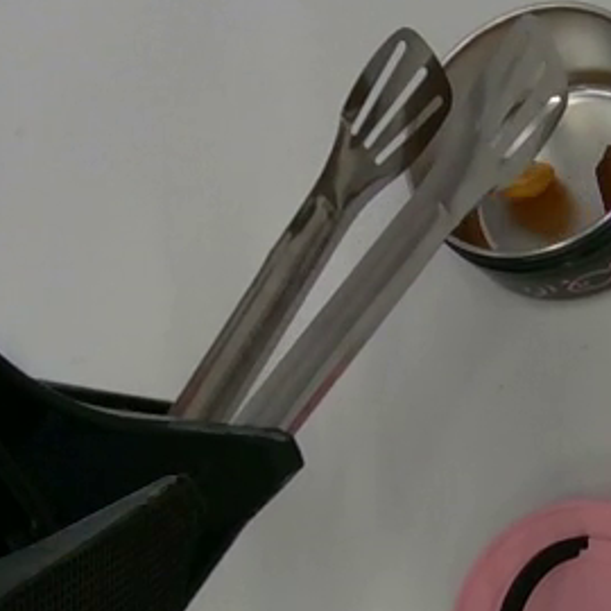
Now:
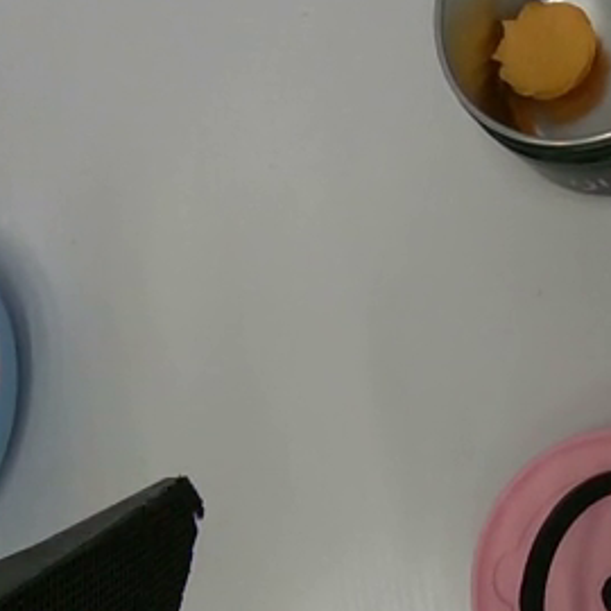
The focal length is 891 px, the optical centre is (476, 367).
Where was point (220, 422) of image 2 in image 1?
hidden
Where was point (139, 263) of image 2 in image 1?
[136, 375]
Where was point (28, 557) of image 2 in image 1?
on the gripper
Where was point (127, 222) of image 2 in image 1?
[126, 338]
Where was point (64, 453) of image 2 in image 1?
hidden
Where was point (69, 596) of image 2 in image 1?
on the gripper
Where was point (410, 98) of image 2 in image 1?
[383, 223]
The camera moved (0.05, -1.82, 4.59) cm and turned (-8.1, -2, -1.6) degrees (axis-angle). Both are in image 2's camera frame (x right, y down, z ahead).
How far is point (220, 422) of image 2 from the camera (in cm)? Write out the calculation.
Match in image 1: hidden, so can't triangulate
Estimated depth ≈ 43.4 cm
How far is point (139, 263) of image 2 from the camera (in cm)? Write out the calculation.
Match in image 1: (136, 375)
Lens distortion: small
Without the rotation = (136, 375) rotated by (8.1, 2, 1.6) degrees = (170, 240)
Parallax in x = 170 - 139 = 31 px
Pixels from centre = 170 - 476 = -306 px
Depth = (focal length * move right - pixels from centre * move ahead) / parallax = (891 * 0.05 - (-306) * 4.59) / 31 = (44.55 - (-1404.54)) / 31 = 1449.09 / 31 = 46.7 cm
